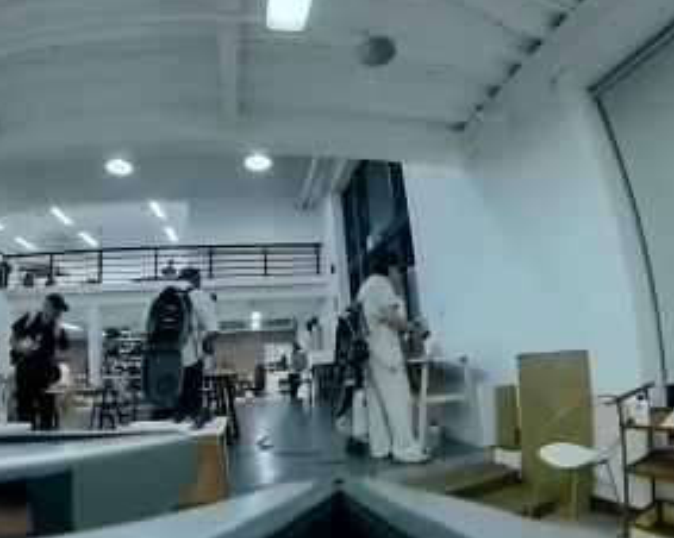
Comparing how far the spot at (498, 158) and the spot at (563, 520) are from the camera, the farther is the spot at (498, 158).
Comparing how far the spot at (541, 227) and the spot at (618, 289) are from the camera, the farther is the spot at (541, 227).
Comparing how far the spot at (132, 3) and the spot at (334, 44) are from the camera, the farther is the spot at (334, 44).
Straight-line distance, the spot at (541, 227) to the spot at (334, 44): 1.76 m.
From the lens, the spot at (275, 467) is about 2.50 m away.
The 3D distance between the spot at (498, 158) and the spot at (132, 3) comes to 2.61 m.
